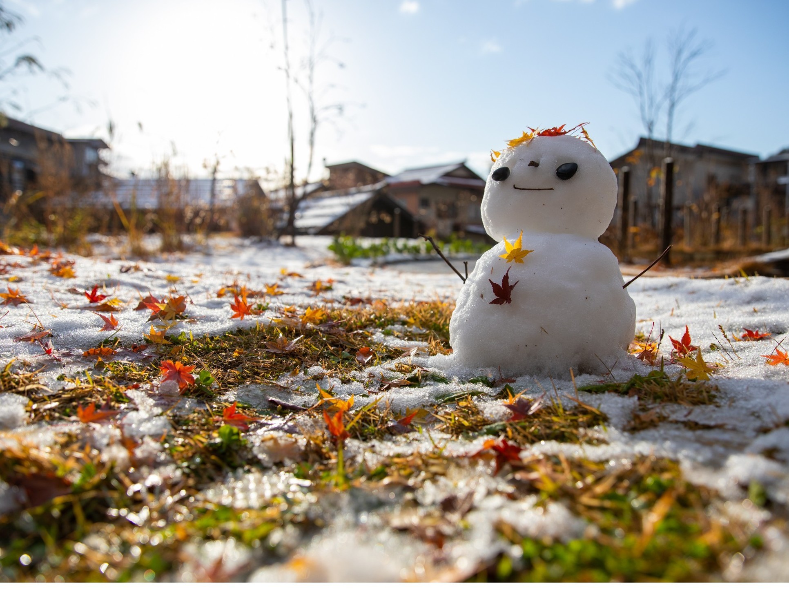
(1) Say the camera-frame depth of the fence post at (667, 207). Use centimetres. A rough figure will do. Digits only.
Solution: 483
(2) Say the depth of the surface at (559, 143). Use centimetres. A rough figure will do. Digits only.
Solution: 220
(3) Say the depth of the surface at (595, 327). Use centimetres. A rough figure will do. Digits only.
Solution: 211
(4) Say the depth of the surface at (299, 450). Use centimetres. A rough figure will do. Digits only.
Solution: 183
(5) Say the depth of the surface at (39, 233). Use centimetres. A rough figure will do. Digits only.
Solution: 518
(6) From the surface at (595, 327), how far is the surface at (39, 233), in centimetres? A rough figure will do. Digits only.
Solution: 523
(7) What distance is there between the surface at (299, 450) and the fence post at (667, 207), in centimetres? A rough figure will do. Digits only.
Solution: 427
